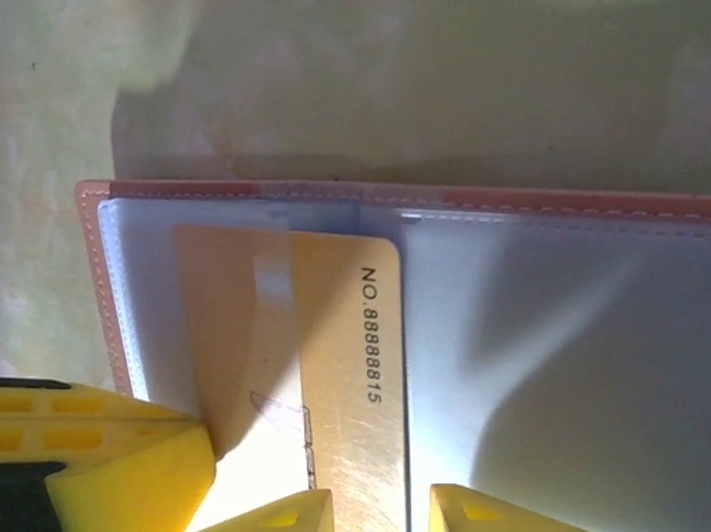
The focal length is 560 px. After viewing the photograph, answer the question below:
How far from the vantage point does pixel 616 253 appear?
0.079m

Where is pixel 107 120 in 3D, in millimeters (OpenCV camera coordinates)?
(-62, -36, 141)

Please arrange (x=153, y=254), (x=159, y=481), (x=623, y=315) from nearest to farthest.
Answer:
(x=623, y=315) < (x=159, y=481) < (x=153, y=254)

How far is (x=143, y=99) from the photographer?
0.434 feet

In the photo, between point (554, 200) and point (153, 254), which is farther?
point (153, 254)

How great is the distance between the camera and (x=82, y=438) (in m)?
0.109

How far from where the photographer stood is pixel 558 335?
86 millimetres

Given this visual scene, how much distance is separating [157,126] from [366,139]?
0.188ft

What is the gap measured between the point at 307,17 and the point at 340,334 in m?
0.058

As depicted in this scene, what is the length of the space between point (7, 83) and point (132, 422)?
0.357 feet

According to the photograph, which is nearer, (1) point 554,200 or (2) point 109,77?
(1) point 554,200

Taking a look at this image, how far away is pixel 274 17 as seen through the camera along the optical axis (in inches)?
4.21

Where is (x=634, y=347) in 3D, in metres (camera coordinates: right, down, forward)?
(0.041, 0.012, 0.080)

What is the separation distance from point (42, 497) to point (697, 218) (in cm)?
10.8

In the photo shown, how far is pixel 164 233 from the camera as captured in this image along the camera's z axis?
0.126 meters

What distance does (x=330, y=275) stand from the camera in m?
0.103

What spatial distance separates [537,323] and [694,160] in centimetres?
3.2

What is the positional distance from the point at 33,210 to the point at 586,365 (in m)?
0.162

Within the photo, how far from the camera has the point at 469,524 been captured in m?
0.073

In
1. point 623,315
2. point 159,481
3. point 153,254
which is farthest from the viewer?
point 153,254

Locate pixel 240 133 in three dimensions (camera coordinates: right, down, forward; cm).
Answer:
(-2.4, -2.8, 11.8)

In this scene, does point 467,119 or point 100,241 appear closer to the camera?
point 467,119

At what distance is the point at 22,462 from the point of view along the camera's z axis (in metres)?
0.094
